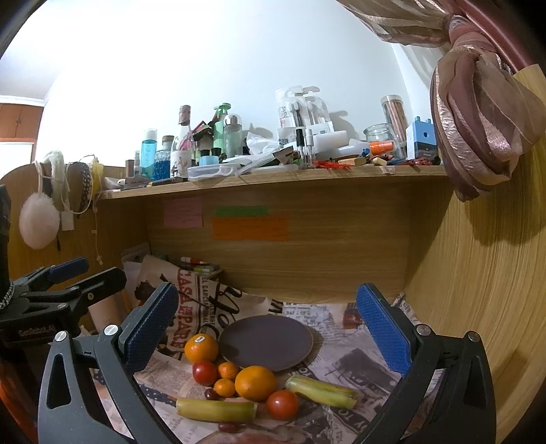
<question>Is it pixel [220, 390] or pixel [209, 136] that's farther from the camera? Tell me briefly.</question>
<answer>pixel [209, 136]</answer>
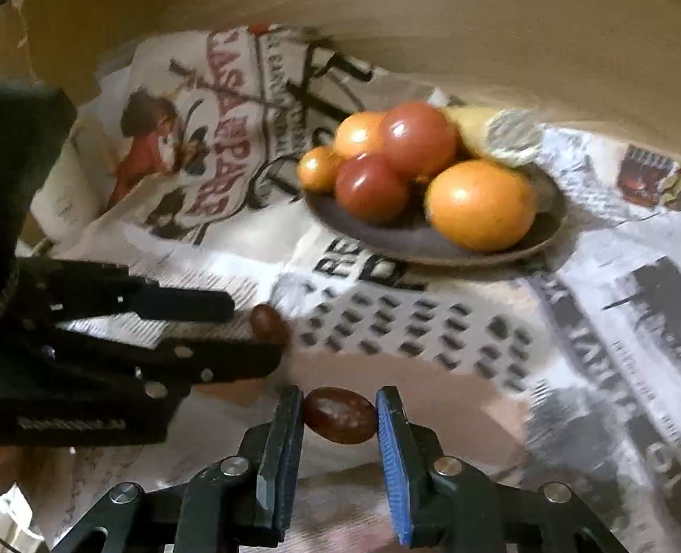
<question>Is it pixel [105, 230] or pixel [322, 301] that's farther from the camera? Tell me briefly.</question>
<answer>pixel [105, 230]</answer>
